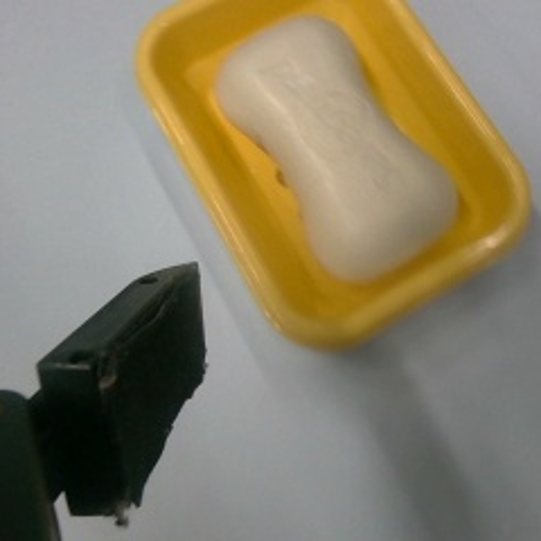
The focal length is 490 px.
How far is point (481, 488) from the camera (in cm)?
17.0
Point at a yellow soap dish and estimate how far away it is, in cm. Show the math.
Pixel: (330, 312)
Edge pixels: (209, 207), (451, 67)
Size in the image = sqrt((451 - 209)**2 + (207 - 67)**2) = 280 px
Actual size ~ 9.0 cm
Distance from the camera = focal length * actual size / size in the image = 490 * 9.0 / 280 = 15.8 cm
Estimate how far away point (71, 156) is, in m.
0.194
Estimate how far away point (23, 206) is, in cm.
19.0
